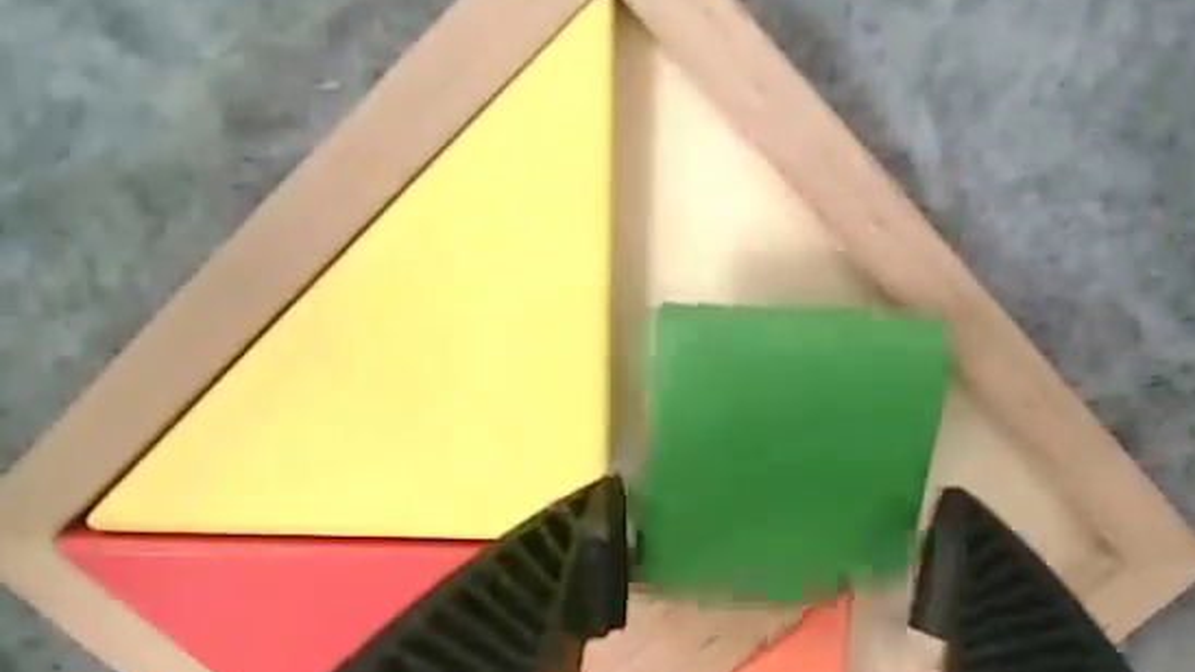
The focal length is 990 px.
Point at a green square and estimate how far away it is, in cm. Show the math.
Location: (792, 415)
Edge pixels: (650, 441), (928, 463)
Span in the image = sqrt((928 - 650)^2 + (463 - 441)^2) = 279 px
True span: about 3.3 cm
Depth = focal length * true span / span in the image = 990 * 3.3 / 279 = 11.7 cm
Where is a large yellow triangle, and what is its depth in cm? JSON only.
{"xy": [424, 398], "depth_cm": 13.3}
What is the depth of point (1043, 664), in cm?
9.4
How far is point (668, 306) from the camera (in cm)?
11.6
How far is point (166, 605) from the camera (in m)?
0.139
